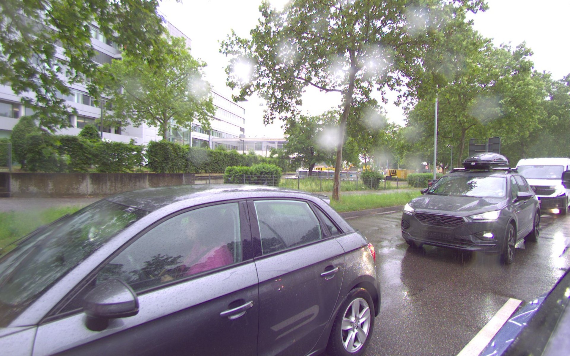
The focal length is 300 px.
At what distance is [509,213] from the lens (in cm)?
514

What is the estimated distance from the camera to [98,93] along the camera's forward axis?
825 centimetres

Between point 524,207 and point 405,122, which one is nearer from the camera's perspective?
point 524,207

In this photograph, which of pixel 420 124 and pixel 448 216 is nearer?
pixel 448 216

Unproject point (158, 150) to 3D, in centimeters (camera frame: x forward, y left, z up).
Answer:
(1734, 749, 160)

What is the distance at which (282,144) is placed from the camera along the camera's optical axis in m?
35.9

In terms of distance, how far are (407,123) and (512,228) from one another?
21.8 meters

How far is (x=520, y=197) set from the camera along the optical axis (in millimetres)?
5820

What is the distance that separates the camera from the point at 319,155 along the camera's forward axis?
35.5 metres

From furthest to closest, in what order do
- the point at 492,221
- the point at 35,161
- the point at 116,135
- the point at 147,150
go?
1. the point at 116,135
2. the point at 147,150
3. the point at 35,161
4. the point at 492,221

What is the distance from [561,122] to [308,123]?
32009 millimetres

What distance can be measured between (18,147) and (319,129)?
28.4 meters

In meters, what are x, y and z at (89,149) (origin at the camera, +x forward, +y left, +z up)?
(15.08, 10.10, 1.41)

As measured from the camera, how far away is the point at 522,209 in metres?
5.68

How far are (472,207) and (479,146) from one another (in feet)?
96.2

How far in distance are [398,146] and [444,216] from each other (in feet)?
80.1

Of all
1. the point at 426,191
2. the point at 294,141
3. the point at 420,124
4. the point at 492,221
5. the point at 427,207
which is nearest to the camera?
the point at 492,221

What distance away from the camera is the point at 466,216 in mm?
5089

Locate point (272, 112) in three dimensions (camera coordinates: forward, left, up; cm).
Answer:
(1394, 62, 297)

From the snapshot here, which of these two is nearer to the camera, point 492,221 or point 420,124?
point 492,221

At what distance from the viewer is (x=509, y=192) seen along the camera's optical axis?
19.6ft

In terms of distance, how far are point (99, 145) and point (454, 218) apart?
53.4 ft

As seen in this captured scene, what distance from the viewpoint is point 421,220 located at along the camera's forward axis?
5.65 metres
